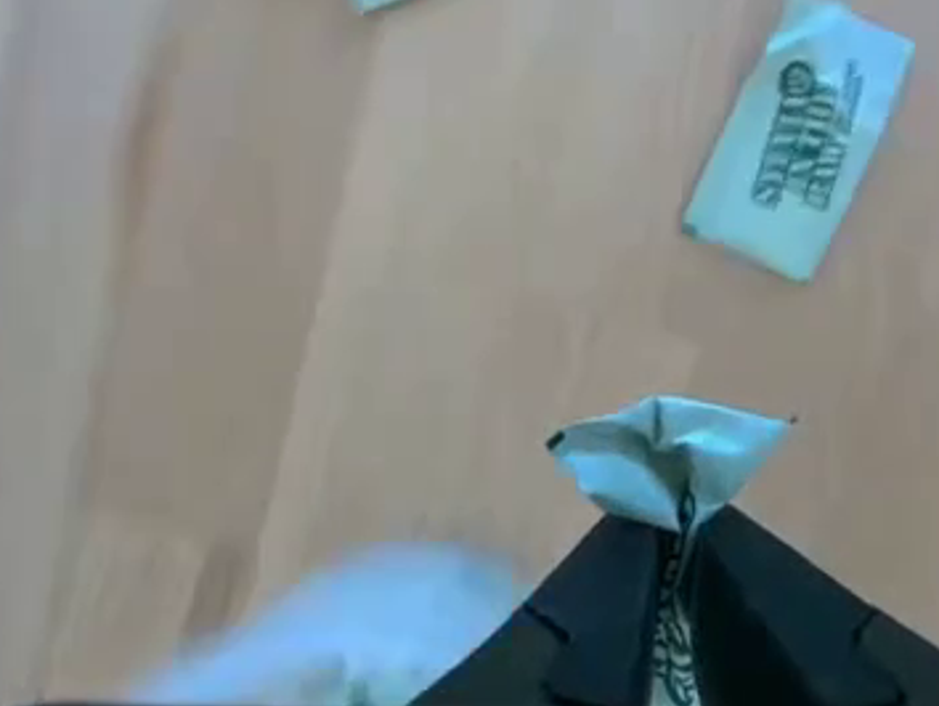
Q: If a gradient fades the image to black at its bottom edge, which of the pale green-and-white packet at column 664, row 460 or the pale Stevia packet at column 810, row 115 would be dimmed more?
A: The pale green-and-white packet
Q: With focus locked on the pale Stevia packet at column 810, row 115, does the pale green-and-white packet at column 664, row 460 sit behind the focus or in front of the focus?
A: In front of the focus
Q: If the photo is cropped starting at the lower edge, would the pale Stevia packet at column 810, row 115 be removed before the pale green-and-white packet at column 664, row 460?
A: No
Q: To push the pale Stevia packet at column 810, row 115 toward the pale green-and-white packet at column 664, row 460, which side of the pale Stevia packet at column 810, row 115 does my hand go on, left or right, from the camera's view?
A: Right
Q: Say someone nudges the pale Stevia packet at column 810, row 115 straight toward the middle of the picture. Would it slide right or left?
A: Left
